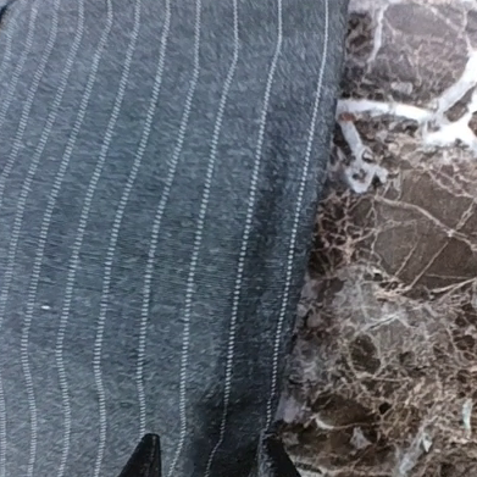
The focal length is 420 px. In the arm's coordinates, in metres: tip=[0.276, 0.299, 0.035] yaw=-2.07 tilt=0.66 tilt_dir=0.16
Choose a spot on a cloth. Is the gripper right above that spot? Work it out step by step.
Cloth: at (81, 238)
Spot straight below the gripper: (226, 435)
Offset right in the picture ~ -0.042 m
Offset up in the picture ~ 0.054 m
Picture right, in the arm's axes = (cos(yaw), sin(yaw)) = (cos(-2.07), sin(-2.07)) = (-0.479, -0.878)
Picture up, in the arm's axes = (-sin(yaw), cos(yaw)) = (0.878, -0.479)
Move = offset right * picture right + offset up * picture up = -0.042 * (-0.479, -0.878) + 0.054 * (0.878, -0.479) = (0.068, 0.011) m
New position = tip + move = (0.276, 0.299) + (0.068, 0.011) = (0.344, 0.310) m
Length of the move = sqrt(0.068**2 + 0.011**2) = 0.069 m
Lined up (within 0.02 m)? 0.069 >= 0.02, so no
